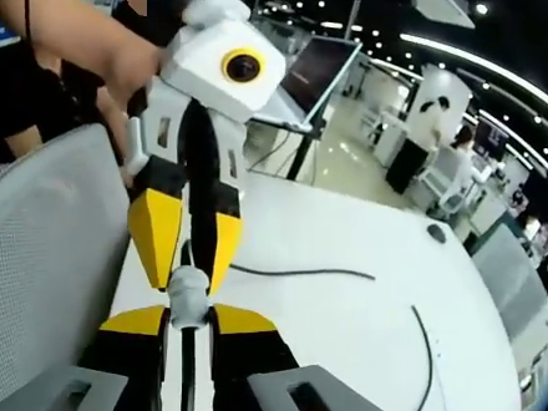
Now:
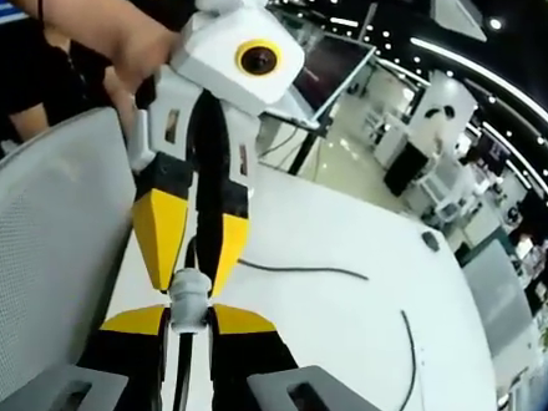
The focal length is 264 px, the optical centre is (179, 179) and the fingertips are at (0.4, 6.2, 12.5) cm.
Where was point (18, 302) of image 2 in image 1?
[17, 310]
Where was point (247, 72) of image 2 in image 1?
[232, 80]
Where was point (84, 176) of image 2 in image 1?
[78, 190]
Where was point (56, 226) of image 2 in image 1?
[53, 238]
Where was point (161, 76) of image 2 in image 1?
[152, 87]
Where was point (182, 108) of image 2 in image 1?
[172, 116]
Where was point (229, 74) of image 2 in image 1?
[216, 82]
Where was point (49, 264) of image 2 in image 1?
[47, 275]
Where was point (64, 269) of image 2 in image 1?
[62, 280]
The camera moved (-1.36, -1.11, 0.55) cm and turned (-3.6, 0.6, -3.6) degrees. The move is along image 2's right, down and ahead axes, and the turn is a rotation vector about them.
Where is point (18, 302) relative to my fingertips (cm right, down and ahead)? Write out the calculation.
Match in image 1: (17, 310)
Lens distortion: too large to triangulate
Depth ≈ 19.5 cm
Right of the camera ≈ -15.2 cm
Down from the camera ≈ 11.6 cm
From the fingertips = (right, down, depth) − fingertips = (-15.2, 11.6, 19.5) − (0.4, 6.2, 12.5) = (-15.6, 5.4, 7.0) cm
Between the fingers? no
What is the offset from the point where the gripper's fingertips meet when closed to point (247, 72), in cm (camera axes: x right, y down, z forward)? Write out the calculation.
Match in image 1: (232, 80)
Lens distortion: too large to triangulate
Depth ≈ 14.7 cm
Right of the camera ≈ 4.1 cm
Down from the camera ≈ -6.4 cm
From the fingertips = (right, down, depth) − fingertips = (4.1, -6.4, 14.7) − (0.4, 6.2, 12.5) = (3.7, -12.6, 2.2) cm
Between the fingers? no
